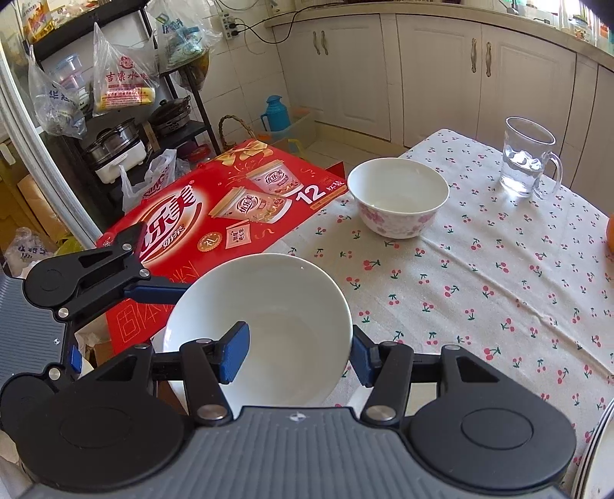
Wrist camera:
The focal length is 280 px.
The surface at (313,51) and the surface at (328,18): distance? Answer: 0.25 metres
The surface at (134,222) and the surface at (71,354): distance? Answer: 0.44 metres
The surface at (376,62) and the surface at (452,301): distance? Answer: 1.28 metres
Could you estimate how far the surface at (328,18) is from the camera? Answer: 1.01 metres
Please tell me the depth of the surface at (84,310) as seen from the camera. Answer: 0.13 metres
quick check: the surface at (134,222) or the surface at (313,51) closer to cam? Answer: The surface at (134,222)
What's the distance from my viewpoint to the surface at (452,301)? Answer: 0.24 metres
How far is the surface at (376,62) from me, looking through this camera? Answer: 1.05 metres
